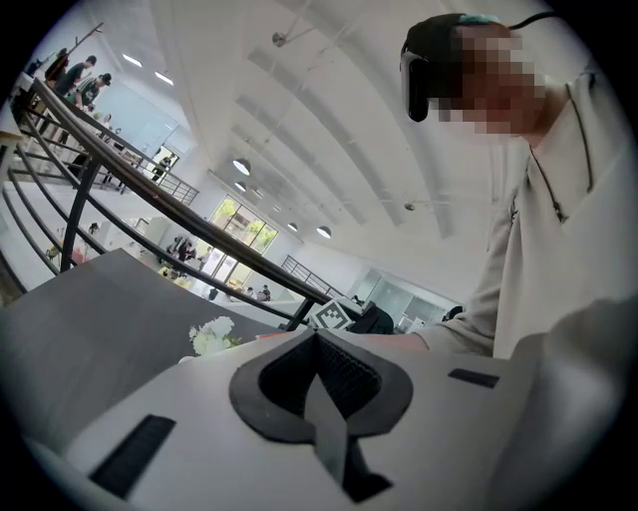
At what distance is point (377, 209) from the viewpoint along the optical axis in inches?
149.51

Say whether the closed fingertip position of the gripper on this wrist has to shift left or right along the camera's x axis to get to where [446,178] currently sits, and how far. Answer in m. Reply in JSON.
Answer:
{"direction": "right", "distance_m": 2.070}

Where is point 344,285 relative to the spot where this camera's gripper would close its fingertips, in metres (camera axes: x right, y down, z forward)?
(0.858, 0.931, 4.475)

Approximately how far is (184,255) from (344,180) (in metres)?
6.079

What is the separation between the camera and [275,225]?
6.893m

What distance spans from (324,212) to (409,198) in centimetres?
309.4

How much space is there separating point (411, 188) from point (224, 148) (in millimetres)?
5759

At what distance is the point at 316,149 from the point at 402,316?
5.201 m

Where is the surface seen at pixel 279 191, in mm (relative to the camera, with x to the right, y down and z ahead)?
(-1475, -2533, 5699)

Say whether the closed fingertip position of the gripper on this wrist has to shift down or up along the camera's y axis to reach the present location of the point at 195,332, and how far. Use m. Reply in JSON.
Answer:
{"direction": "down", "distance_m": 0.159}

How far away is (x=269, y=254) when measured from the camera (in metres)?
6.829

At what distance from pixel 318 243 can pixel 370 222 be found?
244.4cm

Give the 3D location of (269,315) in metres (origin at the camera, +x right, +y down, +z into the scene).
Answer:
(-0.767, 1.011, 2.318)

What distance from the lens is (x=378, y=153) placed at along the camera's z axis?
2.389 metres

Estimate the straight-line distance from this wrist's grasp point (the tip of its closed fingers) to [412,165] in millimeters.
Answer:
2829

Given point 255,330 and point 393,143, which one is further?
point 393,143

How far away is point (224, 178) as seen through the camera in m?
5.069

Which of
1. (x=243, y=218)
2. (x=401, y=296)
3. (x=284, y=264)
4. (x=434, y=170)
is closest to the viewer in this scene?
(x=434, y=170)

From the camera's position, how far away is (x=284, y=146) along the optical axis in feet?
11.198

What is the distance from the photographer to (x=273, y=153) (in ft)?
12.874

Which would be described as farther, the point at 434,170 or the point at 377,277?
the point at 377,277

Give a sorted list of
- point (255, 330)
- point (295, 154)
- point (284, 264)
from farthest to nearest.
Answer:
point (284, 264), point (295, 154), point (255, 330)

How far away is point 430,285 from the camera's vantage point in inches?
110.37

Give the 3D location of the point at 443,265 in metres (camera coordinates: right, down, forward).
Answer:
(2.794, 0.259, 2.758)

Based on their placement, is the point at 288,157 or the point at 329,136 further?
the point at 288,157

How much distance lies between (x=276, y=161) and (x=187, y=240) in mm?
4554

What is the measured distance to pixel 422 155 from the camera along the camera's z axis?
1770 mm
